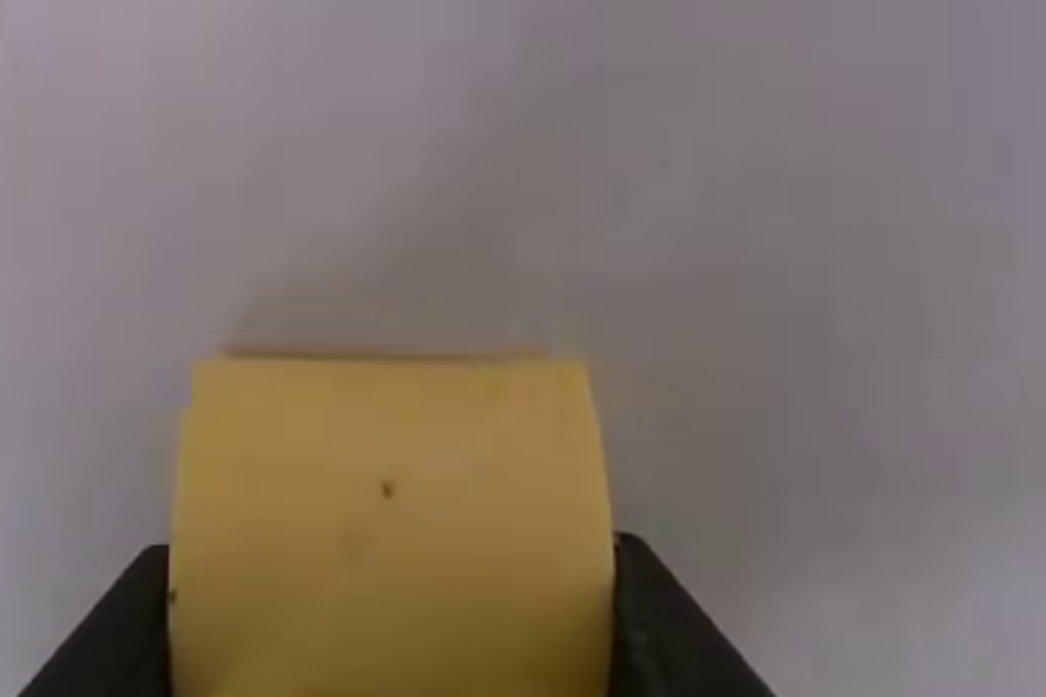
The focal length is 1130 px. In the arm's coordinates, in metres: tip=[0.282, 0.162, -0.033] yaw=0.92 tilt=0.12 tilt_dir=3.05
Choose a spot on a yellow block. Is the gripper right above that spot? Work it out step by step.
Yellow block: pixel (391, 526)
Where the gripper would land: (387, 603)
Error right in the picture ~ 0.001 m
Error up in the picture ~ 0.017 m
Picture right, in the arm's axes = (cos(yaw), sin(yaw)) = (cos(0.92), sin(0.92)) = (0.606, 0.796)
Picture up, in the arm's axes = (-sin(yaw), cos(yaw)) = (-0.796, 0.606)
Move = error right * picture right + error up * picture up = 0.001 * (0.606, 0.796) + 0.017 * (-0.796, 0.606) = (-0.013, 0.011) m
New position = tip + move = (0.282, 0.162) + (-0.013, 0.011) = (0.269, 0.173) m
Distance to move = sqrt((-0.013)**2 + 0.011**2) = 0.017 m
Lined up (within 0.02 m)? 0.017 < 0.02, so yes
